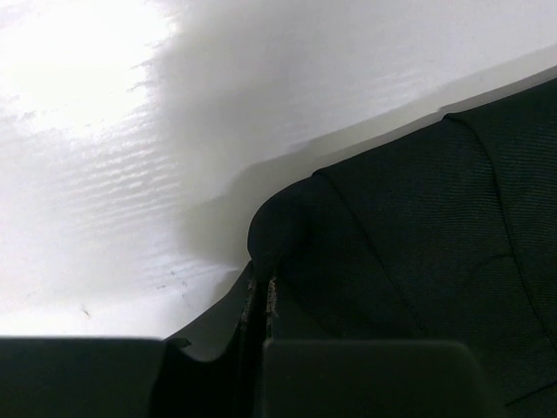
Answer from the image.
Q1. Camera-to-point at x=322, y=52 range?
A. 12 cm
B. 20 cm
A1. A

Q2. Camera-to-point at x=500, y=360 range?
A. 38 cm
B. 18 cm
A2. B

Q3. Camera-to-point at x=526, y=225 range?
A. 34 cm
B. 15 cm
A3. B

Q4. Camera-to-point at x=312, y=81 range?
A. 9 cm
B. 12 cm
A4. B

